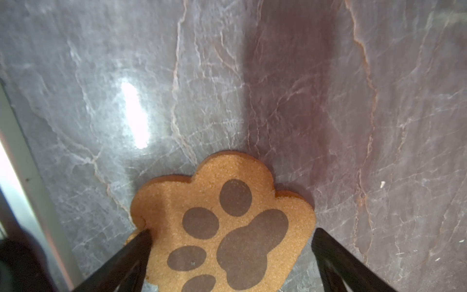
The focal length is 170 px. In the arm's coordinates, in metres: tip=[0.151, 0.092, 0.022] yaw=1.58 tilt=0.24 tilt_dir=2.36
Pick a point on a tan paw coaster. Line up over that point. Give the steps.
Tan paw coaster: at (227, 222)
Going straight down, the gripper lands at: (227, 224)
Error right in the picture ≈ 0.001 m
Error up in the picture ≈ 0.001 m
Picture right, in the arm's axes = (cos(yaw), sin(yaw)) = (cos(1.58), sin(1.58)) = (-0.009, 1.000)
Picture up, in the arm's axes = (-sin(yaw), cos(yaw)) = (-1.000, -0.009)
Move = error right × picture right + error up × picture up = 0.001 × (-0.009, 1.000) + 0.001 × (-1.000, -0.009) = (-0.001, 0.001) m
Goal = tip + move = (0.151, 0.092) + (-0.001, 0.001) = (0.150, 0.093) m
Distance to move = √((-0.001)² + 0.001²) = 0.001 m
Already lined up (within 0.02 m)? 0.001 < 0.02, so yes
